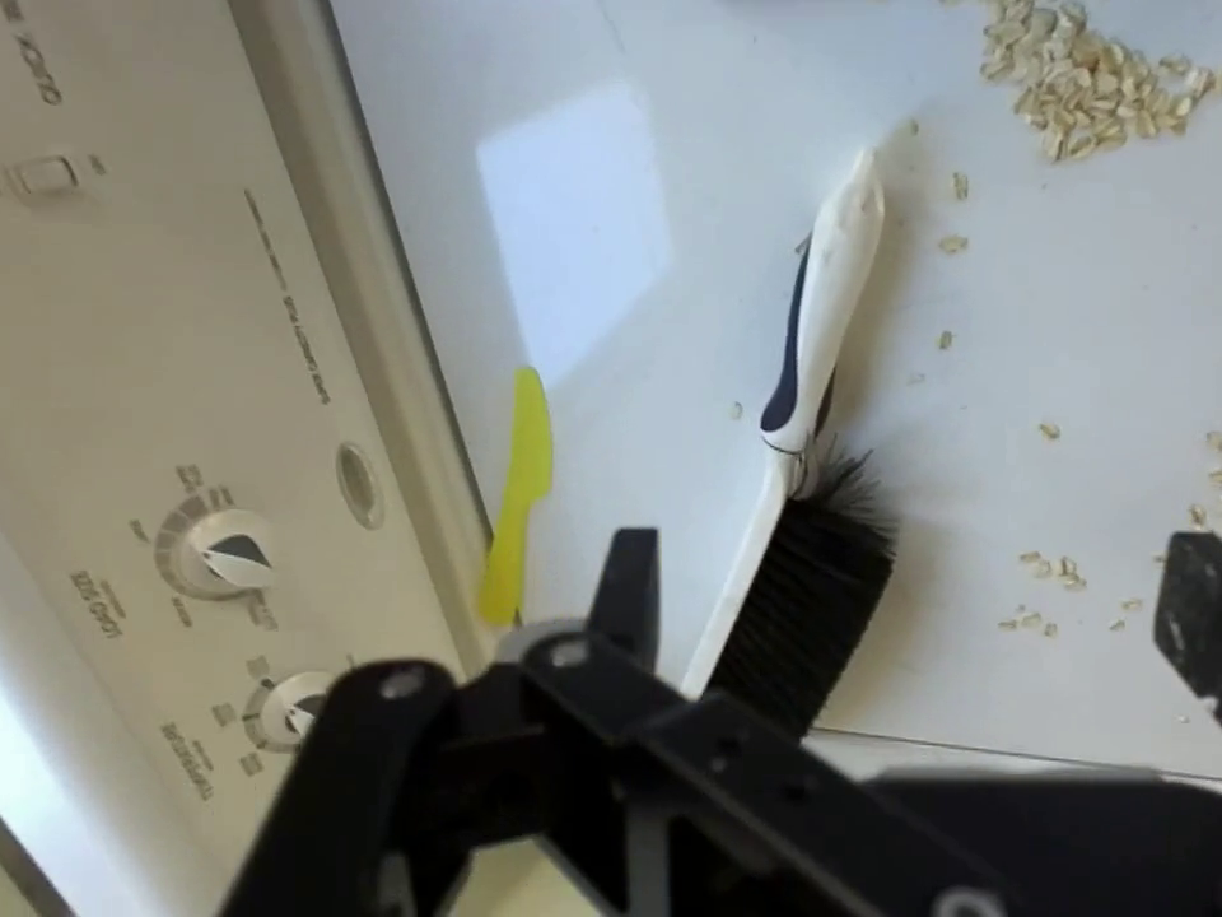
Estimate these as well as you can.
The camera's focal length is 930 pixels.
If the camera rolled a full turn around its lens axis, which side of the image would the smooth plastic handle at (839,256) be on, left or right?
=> right
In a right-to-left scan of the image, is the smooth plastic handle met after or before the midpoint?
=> before
